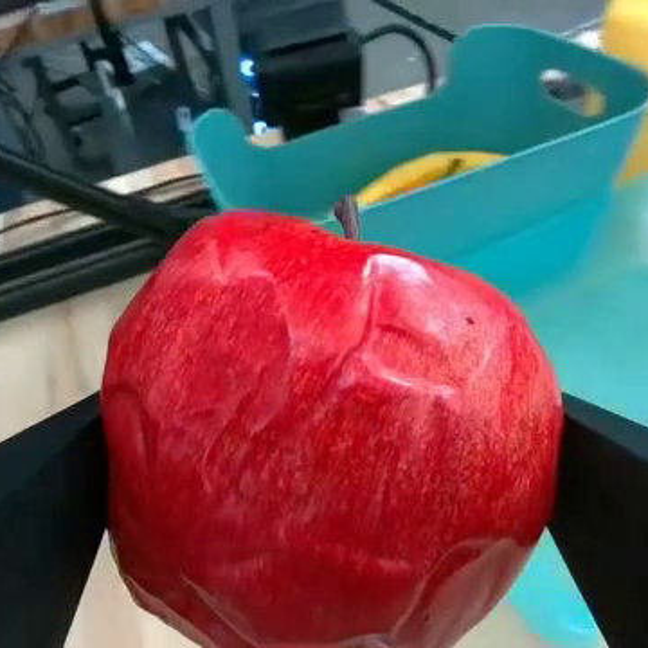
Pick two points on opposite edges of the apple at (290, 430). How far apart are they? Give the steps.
Real span ≈ 6.7 cm
Endpoints: (105, 430), (560, 430)
Span in pixels = 560 − 105 = 455 px
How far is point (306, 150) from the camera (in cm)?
45.7
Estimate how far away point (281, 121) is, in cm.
46.2
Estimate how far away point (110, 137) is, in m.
2.293
